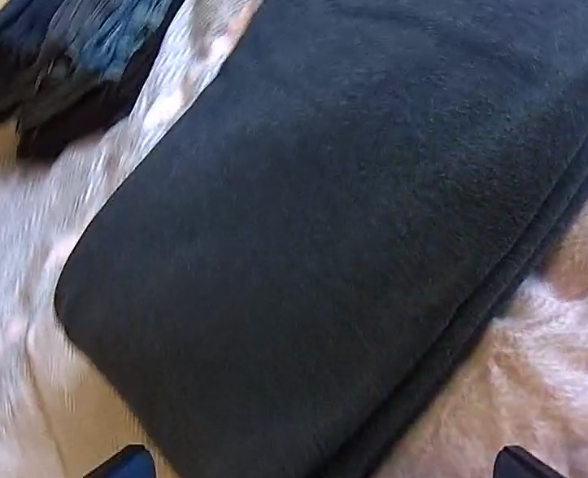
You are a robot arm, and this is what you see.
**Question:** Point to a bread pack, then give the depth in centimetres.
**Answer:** I can't see the bread pack here.

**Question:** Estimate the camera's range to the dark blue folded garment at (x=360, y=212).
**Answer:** The camera is 22.7 cm from the dark blue folded garment at (x=360, y=212).

